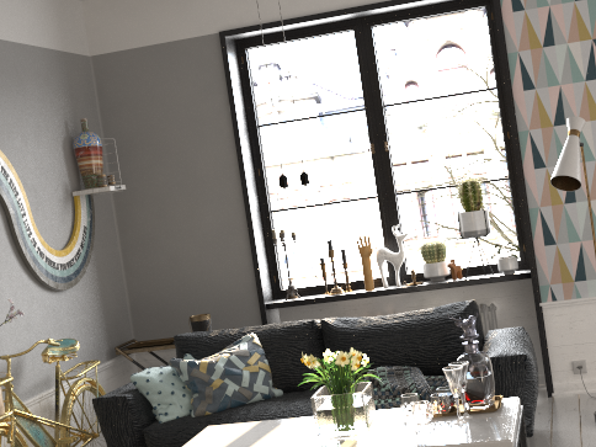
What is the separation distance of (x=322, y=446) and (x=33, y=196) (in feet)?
9.35

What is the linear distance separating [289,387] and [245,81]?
91.0 inches

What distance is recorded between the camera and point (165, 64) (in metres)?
7.33

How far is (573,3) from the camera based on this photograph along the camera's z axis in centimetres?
669

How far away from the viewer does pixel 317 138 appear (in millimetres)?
38720

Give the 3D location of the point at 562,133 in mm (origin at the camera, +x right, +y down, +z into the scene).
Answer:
(1642, -559, 6758)

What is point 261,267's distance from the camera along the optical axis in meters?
7.30

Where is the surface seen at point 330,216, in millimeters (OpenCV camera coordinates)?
(1164, -263, 38794)

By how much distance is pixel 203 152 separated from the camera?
7.31m

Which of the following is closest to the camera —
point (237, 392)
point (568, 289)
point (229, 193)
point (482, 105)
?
point (237, 392)

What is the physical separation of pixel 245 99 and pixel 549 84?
2035 mm

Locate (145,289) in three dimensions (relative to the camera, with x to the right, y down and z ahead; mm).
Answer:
(-1042, 456, 7480)

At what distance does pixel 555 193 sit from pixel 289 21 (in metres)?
2.03

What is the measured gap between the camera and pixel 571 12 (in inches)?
264

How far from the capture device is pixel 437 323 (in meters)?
5.91

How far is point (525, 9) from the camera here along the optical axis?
6.76 metres

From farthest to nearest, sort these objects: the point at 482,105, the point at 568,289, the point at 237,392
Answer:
1. the point at 482,105
2. the point at 568,289
3. the point at 237,392

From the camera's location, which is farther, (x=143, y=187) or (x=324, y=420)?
(x=143, y=187)

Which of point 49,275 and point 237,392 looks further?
point 49,275

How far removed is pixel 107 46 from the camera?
7421mm

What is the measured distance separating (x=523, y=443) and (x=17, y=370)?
2818mm

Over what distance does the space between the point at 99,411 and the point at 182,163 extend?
2.10m

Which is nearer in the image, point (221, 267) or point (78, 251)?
point (78, 251)
